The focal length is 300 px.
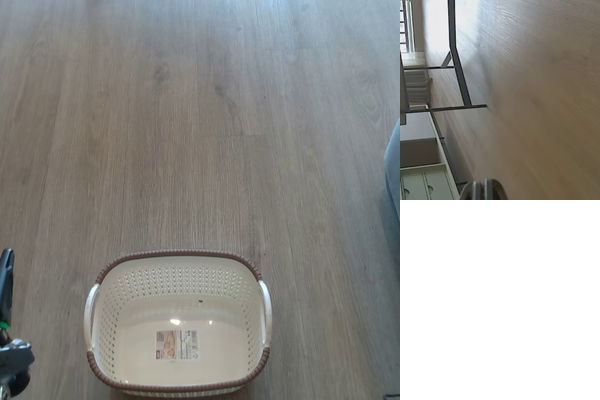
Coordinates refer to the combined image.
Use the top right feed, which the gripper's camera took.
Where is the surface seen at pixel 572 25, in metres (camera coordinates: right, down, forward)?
(0.187, -0.189, 0.830)

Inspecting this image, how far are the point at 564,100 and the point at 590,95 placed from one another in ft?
0.394

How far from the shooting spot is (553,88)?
0.940m

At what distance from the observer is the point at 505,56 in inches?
50.83

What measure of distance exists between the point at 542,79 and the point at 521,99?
0.193 metres

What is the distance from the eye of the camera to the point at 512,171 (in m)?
1.300

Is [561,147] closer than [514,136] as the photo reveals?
Yes

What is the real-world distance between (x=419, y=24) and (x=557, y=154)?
2.940 meters

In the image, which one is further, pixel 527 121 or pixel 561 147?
pixel 527 121

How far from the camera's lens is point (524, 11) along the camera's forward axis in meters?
1.094

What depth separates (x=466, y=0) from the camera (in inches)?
69.78

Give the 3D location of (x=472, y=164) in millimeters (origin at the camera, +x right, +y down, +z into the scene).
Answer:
(-177, 427, 1948)

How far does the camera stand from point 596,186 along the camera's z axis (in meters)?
0.758

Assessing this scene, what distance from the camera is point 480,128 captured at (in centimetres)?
171.7

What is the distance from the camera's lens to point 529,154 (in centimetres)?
112.8

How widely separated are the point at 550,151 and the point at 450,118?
169.6 centimetres
